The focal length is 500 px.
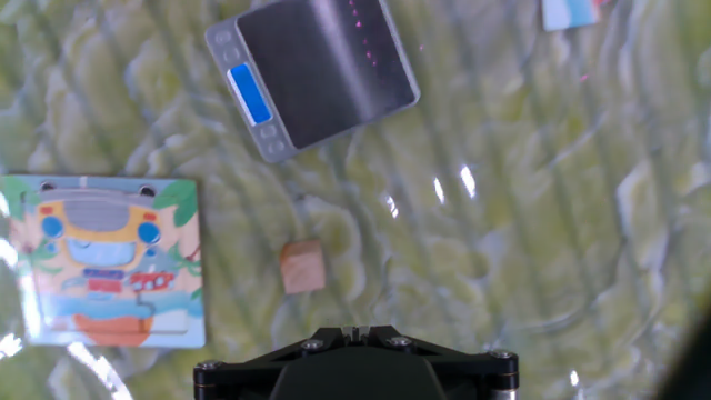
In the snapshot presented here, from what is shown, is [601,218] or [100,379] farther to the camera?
[100,379]

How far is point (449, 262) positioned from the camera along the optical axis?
0.425m

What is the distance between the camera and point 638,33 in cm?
37.8

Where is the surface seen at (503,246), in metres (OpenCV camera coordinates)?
(0.121, 0.033, 0.422)

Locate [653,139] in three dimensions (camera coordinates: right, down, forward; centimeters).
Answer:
(23.3, -5.4, 39.9)

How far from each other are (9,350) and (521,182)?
466mm

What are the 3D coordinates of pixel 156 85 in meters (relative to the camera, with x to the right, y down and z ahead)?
(-0.153, -0.092, 0.379)

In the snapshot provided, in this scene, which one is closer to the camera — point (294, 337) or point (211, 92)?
point (211, 92)

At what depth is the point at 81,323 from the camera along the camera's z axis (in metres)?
0.431

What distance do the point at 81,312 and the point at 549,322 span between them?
0.403m

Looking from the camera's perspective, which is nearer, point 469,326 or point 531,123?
point 531,123

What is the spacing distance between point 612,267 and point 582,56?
0.584 feet

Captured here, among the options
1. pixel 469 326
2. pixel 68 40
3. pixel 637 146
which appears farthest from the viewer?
pixel 469 326

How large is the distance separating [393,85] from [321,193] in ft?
0.340

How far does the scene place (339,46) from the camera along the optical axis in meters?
0.361

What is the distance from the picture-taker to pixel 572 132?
0.397 metres

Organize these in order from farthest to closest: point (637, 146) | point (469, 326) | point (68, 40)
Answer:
point (469, 326), point (637, 146), point (68, 40)

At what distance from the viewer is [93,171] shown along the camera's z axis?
1.301ft

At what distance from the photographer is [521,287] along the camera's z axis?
43.2 cm

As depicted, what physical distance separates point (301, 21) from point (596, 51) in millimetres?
221

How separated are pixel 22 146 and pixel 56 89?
0.054 m

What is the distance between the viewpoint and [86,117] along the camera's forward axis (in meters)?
0.384

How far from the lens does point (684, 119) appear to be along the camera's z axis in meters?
0.395
